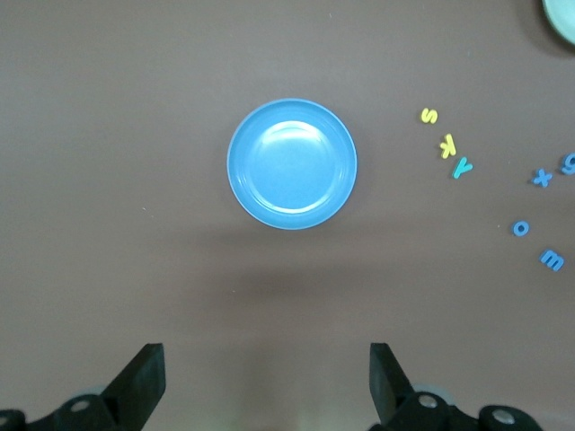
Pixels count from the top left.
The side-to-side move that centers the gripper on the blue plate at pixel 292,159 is 1.3 cm to the right.
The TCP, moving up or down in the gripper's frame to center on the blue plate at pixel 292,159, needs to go 12.2 cm up.
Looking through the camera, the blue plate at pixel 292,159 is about 54.3 cm away.
